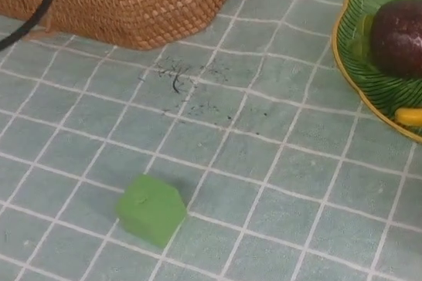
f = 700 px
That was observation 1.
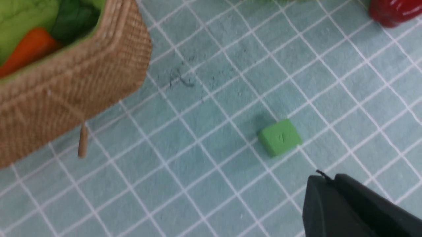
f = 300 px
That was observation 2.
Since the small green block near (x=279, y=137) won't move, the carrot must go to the right in the image to meet it.
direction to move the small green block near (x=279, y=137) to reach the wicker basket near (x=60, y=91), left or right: left
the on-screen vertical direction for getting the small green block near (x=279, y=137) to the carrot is up
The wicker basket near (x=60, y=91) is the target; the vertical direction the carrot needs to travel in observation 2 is down.
